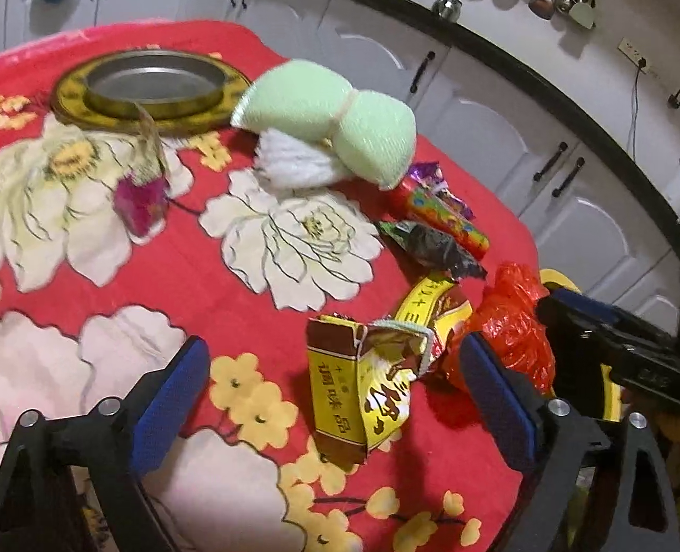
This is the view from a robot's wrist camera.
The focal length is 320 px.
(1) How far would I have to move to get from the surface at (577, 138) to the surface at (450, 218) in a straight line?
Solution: around 63.4 centimeters
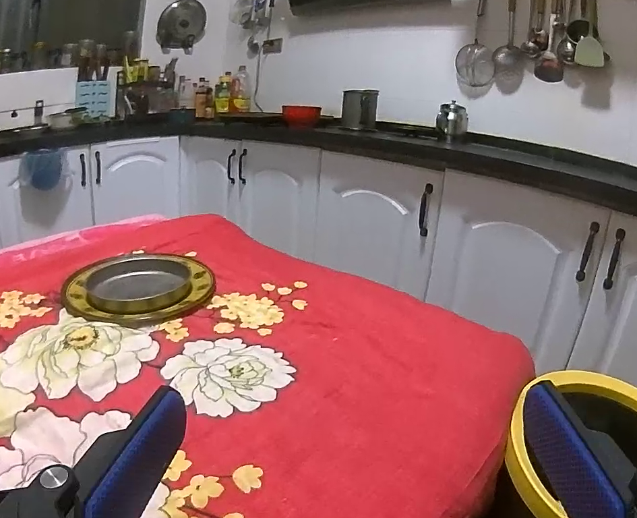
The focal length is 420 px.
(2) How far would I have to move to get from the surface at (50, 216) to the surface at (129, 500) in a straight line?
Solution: around 162.9 centimeters
